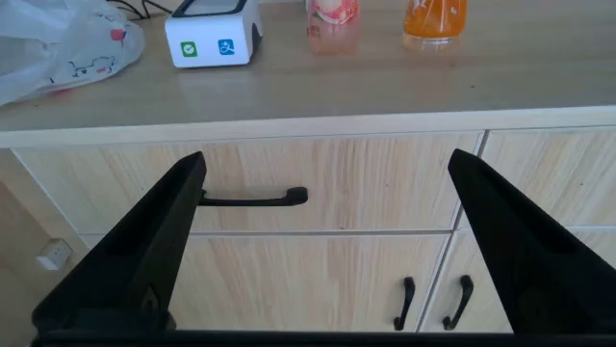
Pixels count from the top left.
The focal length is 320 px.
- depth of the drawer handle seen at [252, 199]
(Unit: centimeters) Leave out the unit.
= 33.1
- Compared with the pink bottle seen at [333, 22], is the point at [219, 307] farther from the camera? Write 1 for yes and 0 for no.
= 1
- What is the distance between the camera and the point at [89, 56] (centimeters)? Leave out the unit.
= 38.2
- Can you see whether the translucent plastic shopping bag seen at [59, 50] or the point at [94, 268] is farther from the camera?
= translucent plastic shopping bag seen at [59, 50]
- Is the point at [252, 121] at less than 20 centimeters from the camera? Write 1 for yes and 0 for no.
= 0
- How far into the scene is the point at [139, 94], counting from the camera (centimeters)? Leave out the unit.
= 34.9
